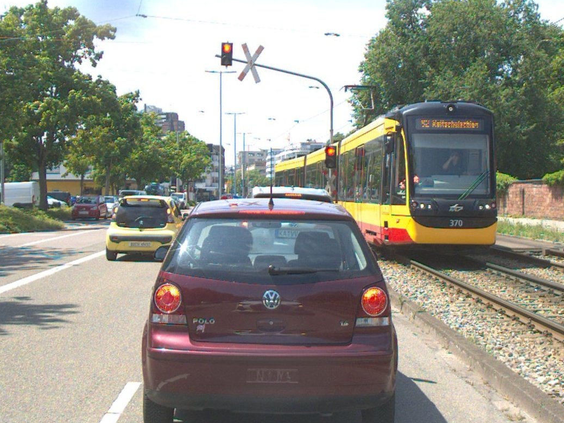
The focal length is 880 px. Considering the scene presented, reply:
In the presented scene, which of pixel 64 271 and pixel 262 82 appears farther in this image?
pixel 262 82

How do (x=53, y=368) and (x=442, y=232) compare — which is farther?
(x=442, y=232)

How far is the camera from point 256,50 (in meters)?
29.5

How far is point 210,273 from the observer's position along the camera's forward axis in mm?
5330

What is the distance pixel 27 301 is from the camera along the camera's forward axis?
1237cm

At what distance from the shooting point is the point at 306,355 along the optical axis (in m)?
5.13

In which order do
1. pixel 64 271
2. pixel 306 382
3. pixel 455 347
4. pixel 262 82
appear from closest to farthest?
pixel 306 382
pixel 455 347
pixel 64 271
pixel 262 82

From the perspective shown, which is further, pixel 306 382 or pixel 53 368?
pixel 53 368

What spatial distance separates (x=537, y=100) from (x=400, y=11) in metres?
13.2

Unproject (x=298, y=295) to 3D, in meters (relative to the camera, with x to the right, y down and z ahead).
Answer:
(0.10, 0.47, 5.21)

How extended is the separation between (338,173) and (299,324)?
2772 centimetres

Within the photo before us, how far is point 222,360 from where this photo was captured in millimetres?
5072

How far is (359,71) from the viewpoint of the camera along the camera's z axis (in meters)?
75.2

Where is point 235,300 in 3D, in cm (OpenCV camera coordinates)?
(-27, 50, 516)

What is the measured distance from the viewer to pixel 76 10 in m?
50.0

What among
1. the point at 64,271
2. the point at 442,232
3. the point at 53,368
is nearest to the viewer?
the point at 53,368

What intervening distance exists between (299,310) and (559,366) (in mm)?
4025

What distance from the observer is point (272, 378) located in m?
5.03

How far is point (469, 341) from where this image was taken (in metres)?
8.82

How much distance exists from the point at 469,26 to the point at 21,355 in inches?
2589

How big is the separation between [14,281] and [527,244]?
51.2 feet

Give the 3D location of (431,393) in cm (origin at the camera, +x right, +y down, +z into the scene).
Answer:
(119, 138, 701)

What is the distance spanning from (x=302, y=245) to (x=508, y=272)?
12.6m
